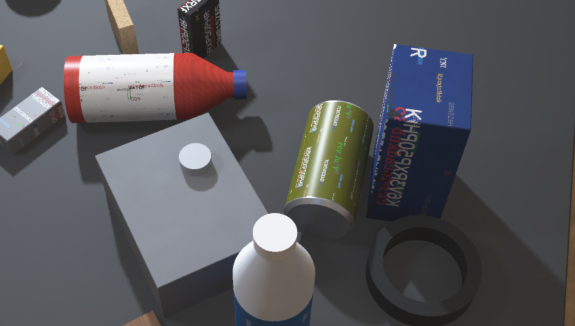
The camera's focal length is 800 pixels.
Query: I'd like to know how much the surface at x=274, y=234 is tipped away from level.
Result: approximately 0 degrees
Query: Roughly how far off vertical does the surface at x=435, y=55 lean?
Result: approximately 90 degrees
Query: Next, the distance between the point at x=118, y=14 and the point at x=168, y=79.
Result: approximately 12 centimeters
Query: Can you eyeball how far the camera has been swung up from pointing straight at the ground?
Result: approximately 35 degrees
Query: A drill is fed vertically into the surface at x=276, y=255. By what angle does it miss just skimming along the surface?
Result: approximately 0 degrees
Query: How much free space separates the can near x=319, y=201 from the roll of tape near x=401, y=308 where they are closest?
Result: approximately 2 centimeters
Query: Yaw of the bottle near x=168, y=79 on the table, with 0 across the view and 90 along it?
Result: approximately 4 degrees
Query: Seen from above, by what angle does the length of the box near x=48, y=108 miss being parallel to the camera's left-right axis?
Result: approximately 50 degrees
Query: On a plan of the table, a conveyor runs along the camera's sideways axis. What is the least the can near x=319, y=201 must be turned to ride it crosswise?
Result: approximately 10 degrees
